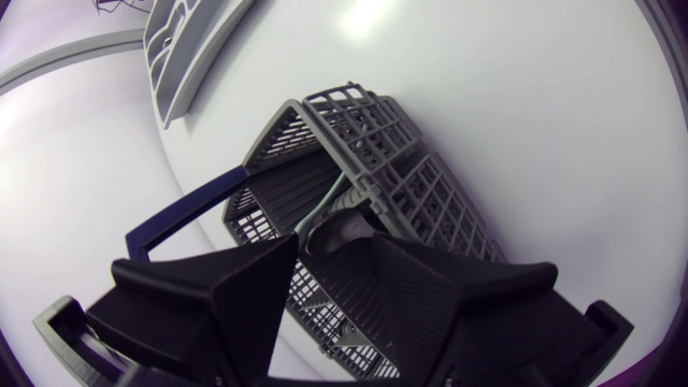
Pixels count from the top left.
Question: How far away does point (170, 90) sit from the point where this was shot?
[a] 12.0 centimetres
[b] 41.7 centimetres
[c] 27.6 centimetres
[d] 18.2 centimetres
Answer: [b]

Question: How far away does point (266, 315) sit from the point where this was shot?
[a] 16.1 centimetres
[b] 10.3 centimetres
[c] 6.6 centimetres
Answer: [c]

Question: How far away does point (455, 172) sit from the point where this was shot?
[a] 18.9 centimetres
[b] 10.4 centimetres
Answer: [a]

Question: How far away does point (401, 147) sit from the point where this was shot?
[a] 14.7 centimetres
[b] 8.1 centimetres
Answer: [a]

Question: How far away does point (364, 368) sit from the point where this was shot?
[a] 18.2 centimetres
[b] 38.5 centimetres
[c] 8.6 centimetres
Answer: [a]

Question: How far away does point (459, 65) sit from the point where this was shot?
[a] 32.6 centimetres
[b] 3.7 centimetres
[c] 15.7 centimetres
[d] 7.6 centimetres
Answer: [c]

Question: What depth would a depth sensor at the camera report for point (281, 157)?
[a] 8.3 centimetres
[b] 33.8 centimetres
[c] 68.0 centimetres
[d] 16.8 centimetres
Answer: [d]

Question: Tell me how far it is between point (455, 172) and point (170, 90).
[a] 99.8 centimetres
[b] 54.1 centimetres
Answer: [b]

